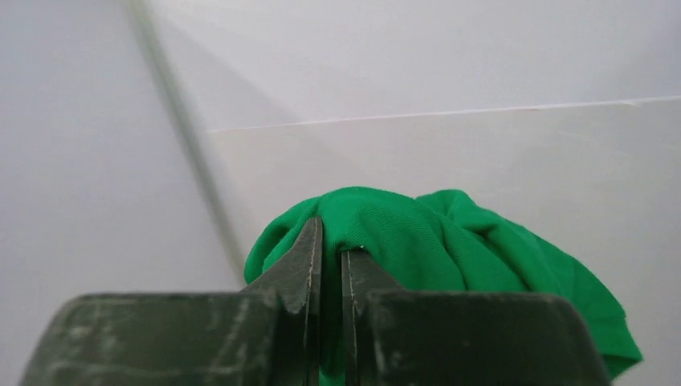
| camera range to the point at (x=572, y=162) (cm) | 43 |
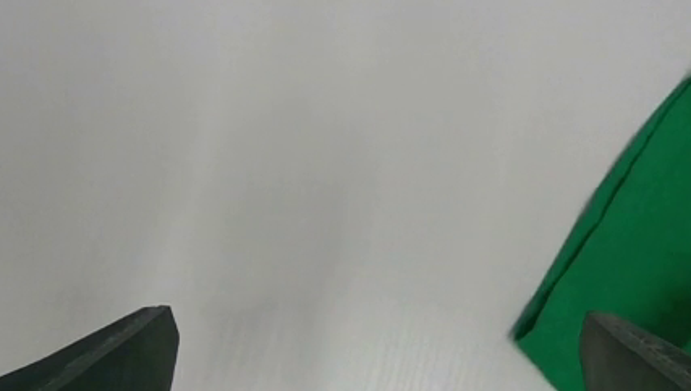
| camera range to the point at (x=379, y=223) (cm) | 30 |
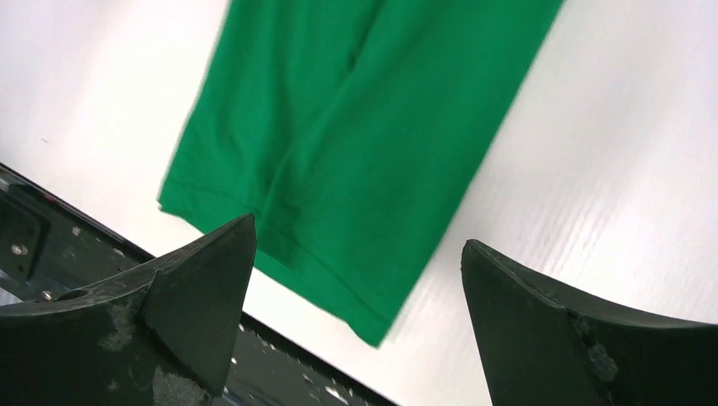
| camera range to the point at (x=413, y=242) (cm) | 25 |
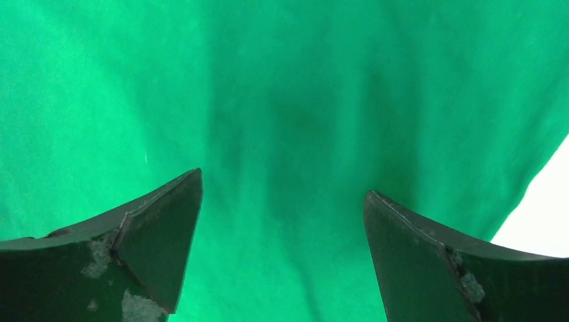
| camera range to the point at (x=71, y=37) (cm) | 16 |
